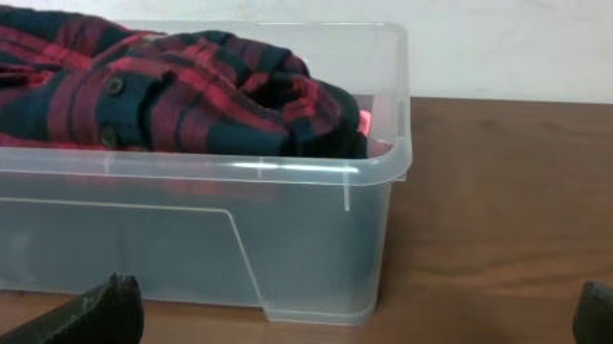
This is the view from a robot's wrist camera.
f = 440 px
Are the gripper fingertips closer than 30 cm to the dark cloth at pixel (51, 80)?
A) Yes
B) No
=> A)
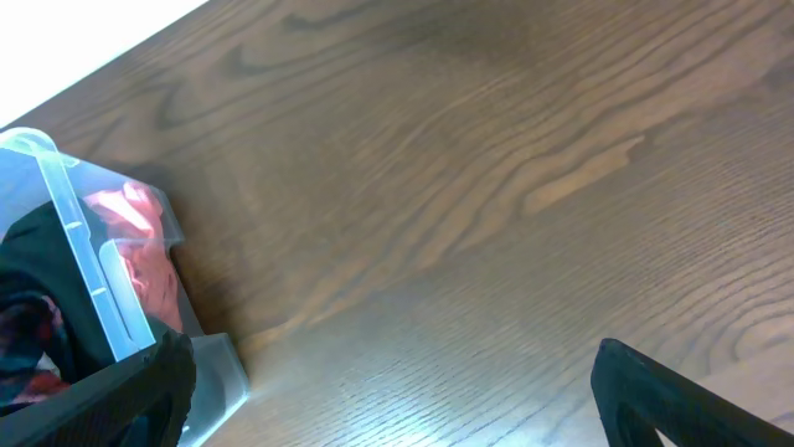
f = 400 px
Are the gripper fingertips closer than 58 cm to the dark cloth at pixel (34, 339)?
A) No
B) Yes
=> B)
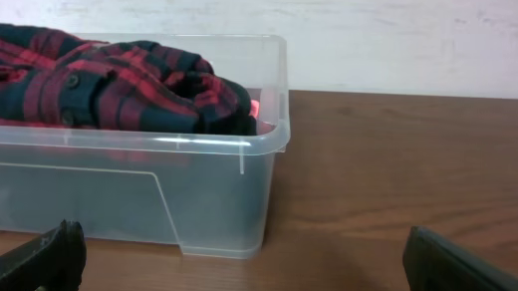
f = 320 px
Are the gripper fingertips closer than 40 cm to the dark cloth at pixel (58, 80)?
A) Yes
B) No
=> A)
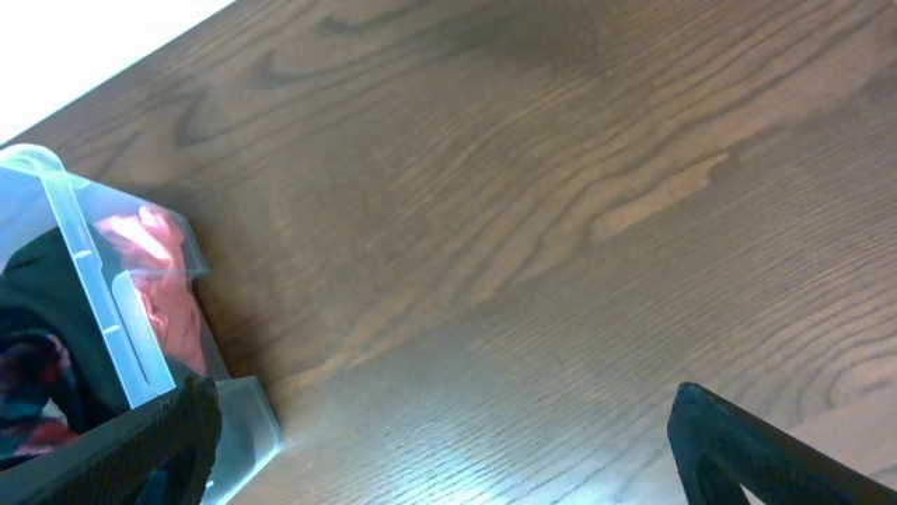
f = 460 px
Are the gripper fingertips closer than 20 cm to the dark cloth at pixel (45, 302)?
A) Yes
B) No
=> B)
